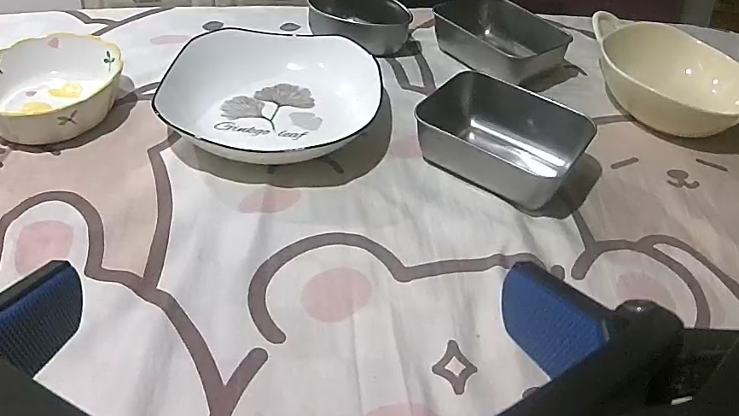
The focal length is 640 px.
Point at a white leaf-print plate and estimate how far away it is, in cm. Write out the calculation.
Pixel: (262, 98)
Edges: (158, 89), (378, 106)
Size in pixels = √((378 - 158)² + (106 - 89)²) = 221 px
True size ≈ 18.8 cm
Depth = focal length × true size / size in pixels = 640 × 18.8 / 221 = 54.4 cm
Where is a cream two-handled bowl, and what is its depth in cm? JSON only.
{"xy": [684, 83], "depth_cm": 60.6}
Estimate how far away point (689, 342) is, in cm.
8.7
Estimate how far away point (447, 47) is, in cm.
66.3
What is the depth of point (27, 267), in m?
0.412
